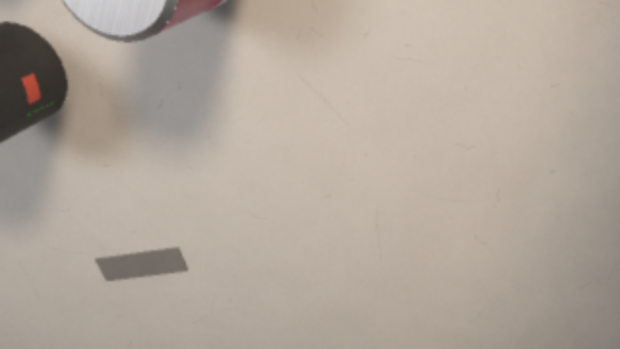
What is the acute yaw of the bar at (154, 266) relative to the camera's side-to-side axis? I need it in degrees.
14
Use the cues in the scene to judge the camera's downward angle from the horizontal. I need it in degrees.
63
